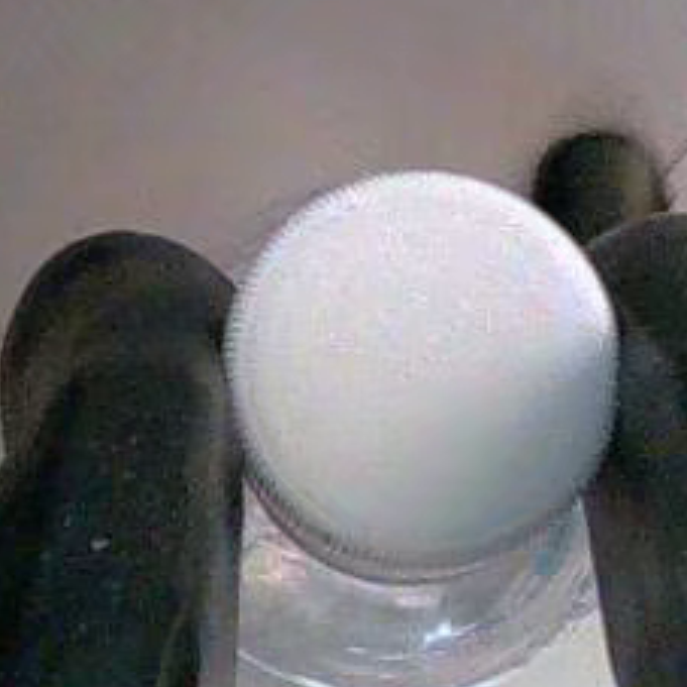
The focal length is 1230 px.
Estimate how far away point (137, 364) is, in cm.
7.8
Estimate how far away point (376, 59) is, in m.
0.625
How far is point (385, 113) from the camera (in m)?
0.628
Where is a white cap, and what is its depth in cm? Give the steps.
Location: (422, 328)
Edge pixels: (378, 177), (474, 559)
Size in the image = √((474 − 378)² + (559 − 177)²) = 394 px
True size ≈ 2.8 cm
Depth = focal length × true size / size in the image = 1230 × 2.8 / 394 = 8.7 cm
